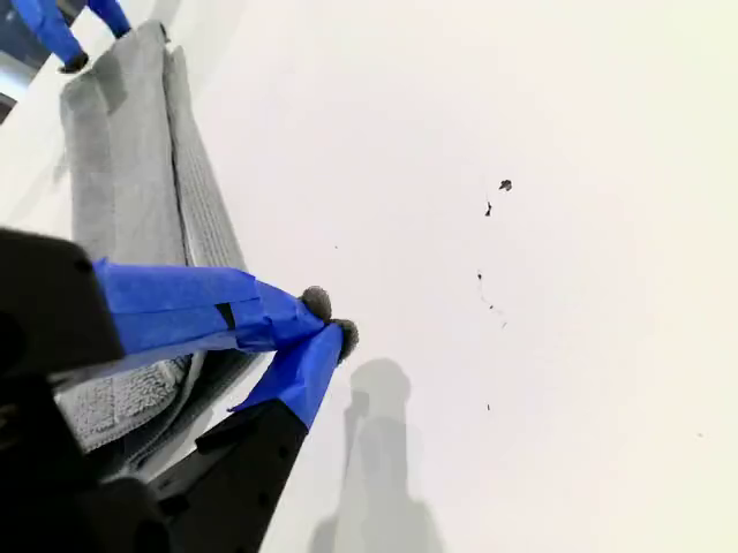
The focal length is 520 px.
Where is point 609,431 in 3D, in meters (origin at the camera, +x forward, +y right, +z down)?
(0.107, 0.048, 0.032)

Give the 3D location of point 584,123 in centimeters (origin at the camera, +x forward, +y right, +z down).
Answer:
(13.6, 5.5, -4.0)

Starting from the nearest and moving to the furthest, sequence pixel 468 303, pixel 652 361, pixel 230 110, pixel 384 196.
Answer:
pixel 652 361
pixel 468 303
pixel 384 196
pixel 230 110

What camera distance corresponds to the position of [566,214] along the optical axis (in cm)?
13.0

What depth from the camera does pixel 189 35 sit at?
0.331m

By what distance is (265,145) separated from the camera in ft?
0.756

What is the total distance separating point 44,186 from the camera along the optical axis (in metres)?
0.413

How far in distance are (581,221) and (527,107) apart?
1.66 inches

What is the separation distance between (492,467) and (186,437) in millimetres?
119

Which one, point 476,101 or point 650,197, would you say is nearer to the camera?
point 650,197

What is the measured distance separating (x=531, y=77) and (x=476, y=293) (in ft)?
0.219

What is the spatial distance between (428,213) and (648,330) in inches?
2.77

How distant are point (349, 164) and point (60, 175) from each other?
1.016 ft

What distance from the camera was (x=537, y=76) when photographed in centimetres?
15.1

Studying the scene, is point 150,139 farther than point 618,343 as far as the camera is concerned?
Yes

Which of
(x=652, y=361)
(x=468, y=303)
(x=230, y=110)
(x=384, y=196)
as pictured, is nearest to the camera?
(x=652, y=361)

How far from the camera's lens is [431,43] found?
18.6 centimetres

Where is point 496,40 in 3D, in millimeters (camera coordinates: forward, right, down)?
(167, 39, -75)

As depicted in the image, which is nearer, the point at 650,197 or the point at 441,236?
the point at 650,197

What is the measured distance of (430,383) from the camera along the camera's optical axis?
0.137 meters

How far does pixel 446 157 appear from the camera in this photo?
0.531ft

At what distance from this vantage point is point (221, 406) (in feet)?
0.606
